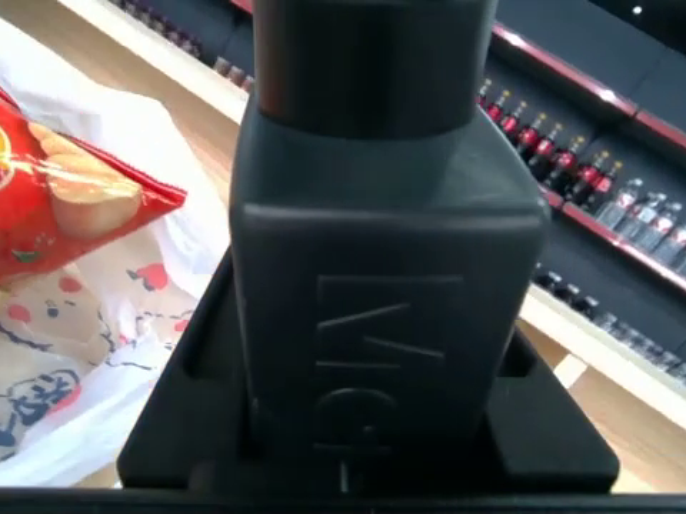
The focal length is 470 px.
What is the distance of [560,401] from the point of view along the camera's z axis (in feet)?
0.261

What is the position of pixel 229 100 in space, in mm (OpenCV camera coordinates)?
(-103, -141, 414)

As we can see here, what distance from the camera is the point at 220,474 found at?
2.40 inches

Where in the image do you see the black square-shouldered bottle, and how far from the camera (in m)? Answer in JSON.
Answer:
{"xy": [380, 286], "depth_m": 0.054}

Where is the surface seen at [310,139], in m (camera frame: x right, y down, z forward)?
(-0.004, -0.015, 0.058)

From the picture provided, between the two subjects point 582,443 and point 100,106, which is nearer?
point 582,443

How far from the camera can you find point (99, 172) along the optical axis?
0.226 metres

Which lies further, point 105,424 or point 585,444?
point 105,424

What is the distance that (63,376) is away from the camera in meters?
0.256

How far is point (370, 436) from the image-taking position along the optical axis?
7.2 cm

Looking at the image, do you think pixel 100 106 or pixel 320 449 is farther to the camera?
pixel 100 106

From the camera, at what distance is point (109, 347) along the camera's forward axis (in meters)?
0.283

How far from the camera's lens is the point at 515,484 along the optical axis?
0.217 feet

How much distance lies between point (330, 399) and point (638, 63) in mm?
2017

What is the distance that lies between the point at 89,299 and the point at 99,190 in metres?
0.103

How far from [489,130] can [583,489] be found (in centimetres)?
5.1

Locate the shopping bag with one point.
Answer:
[137,371]

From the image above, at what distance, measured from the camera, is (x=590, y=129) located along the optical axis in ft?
5.618

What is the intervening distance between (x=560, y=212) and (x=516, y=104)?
42.2 cm
